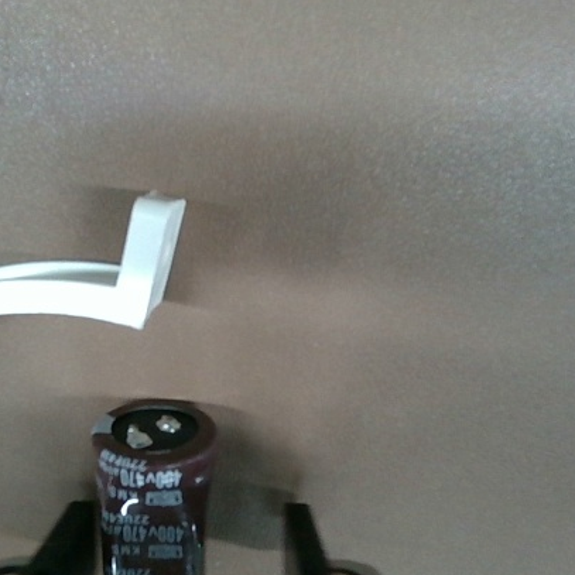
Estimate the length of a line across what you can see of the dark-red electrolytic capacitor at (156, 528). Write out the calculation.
True size ≈ 2.5 cm
Endpoints: (99, 525), (205, 532)
Size in pixels = √((205 − 99)² + (532 − 525)²) = 106 px
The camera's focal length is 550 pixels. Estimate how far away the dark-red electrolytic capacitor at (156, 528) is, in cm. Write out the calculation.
Depth = focal length × true size / size in pixels = 550 × 2.5 / 106 = 13.0 cm
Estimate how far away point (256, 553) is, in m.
0.164
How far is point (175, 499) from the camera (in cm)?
12.3
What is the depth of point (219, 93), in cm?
11.8
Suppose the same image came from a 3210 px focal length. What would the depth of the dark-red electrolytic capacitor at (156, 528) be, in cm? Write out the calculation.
Depth = focal length × true size / size in pixels = 3210 × 2.5 / 106 = 75.7 cm
